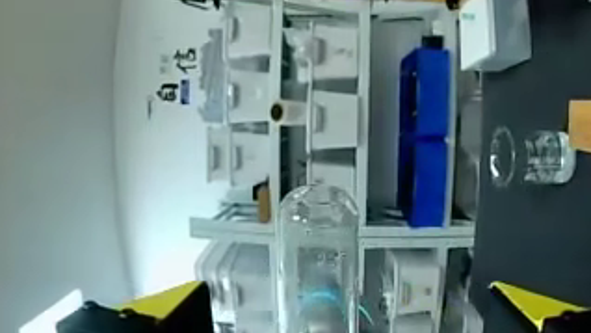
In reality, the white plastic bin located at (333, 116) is twenty-one centimetres wide.
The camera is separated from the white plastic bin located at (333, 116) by one hundred seventy-seven centimetres.
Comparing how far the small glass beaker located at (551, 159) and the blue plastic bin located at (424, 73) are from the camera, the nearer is the small glass beaker.
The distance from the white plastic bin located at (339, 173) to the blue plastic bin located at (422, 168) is forty-one centimetres.
